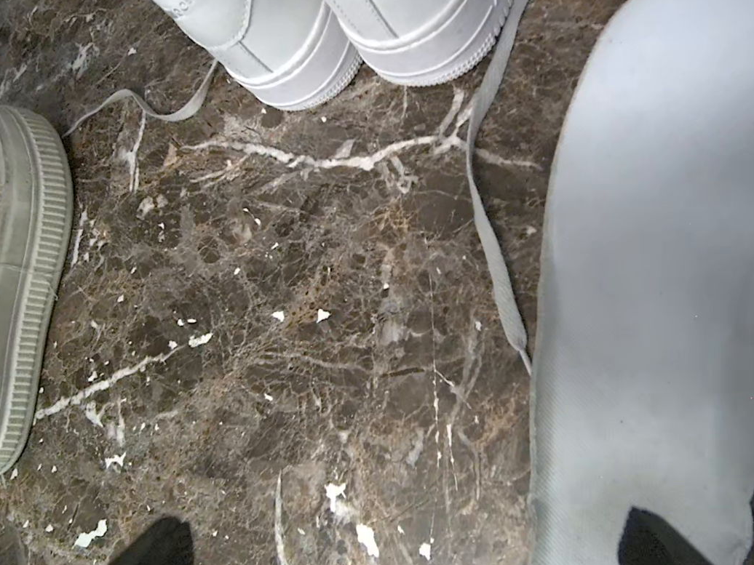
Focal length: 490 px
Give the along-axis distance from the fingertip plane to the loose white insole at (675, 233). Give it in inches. 3.9
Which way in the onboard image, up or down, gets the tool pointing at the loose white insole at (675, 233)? up
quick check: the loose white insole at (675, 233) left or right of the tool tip right
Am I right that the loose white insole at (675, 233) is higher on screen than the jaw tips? yes
